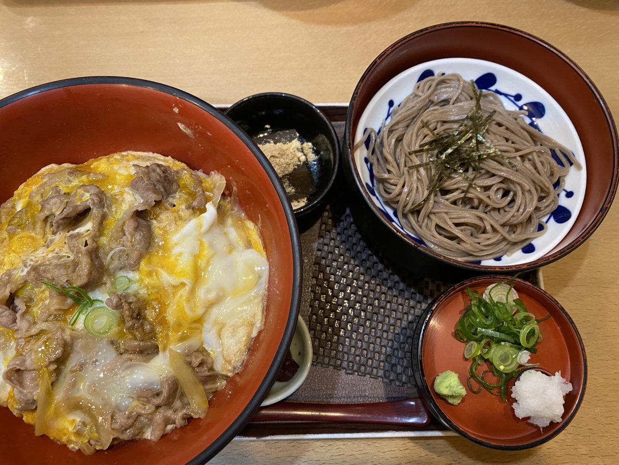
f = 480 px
### What's the depth to the small black bowl at (305, 128)?
Estimated at 380mm.

### What's the as-the-crow-flies distance from the small black bowl at (305, 128) to the chopped green onion garnish at (496, 336)?
About 206mm, straight-line.

### i need the depth for the white bowl with blue pattern at (511, 99)
387mm, roughly.

### So how far away from us is the soba noodle at (457, 198) in this picture?
It's roughly 368mm from the lens.

